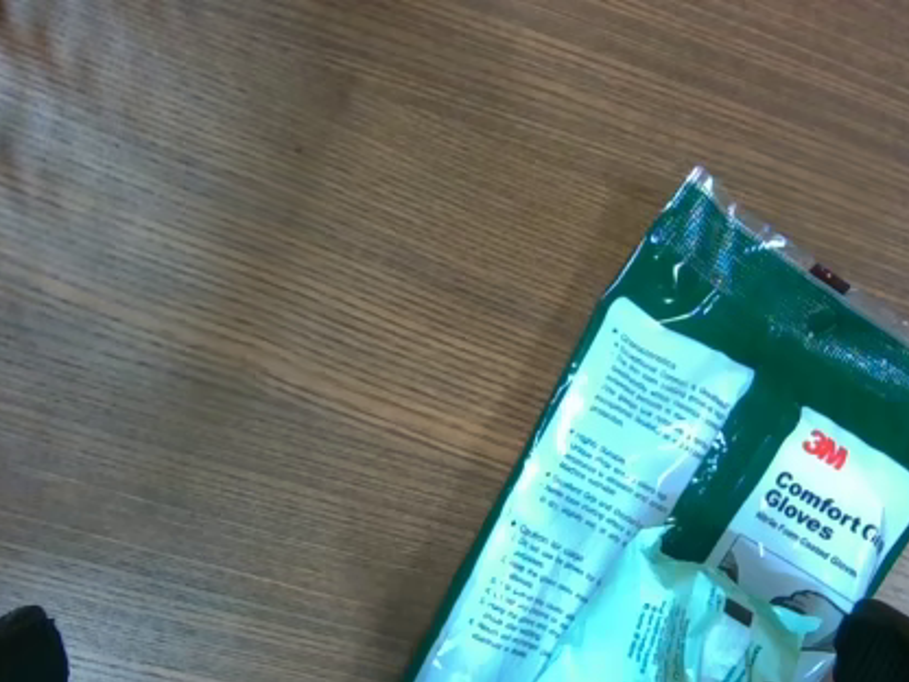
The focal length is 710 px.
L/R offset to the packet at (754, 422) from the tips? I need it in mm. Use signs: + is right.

94

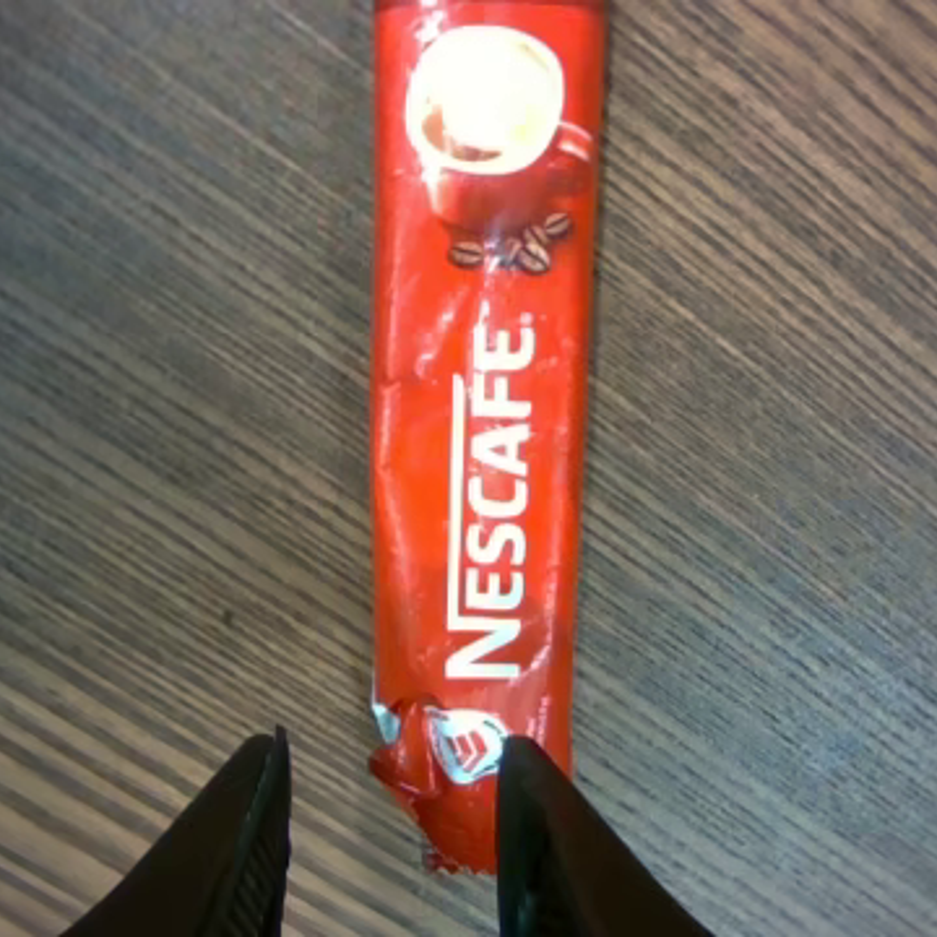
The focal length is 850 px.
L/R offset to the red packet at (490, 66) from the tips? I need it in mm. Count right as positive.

12

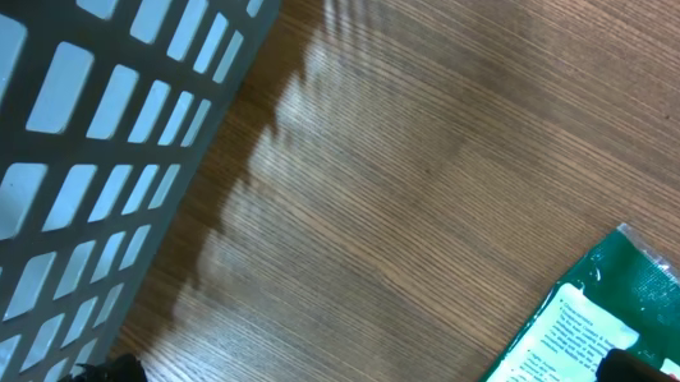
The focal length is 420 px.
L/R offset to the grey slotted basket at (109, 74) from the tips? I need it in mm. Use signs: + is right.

-93

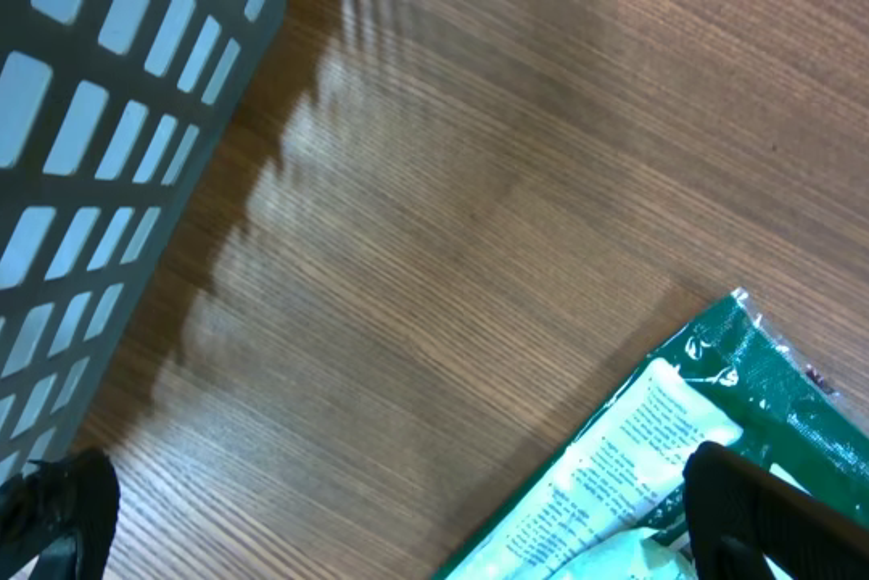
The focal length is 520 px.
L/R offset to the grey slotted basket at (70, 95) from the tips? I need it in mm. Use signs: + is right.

-93

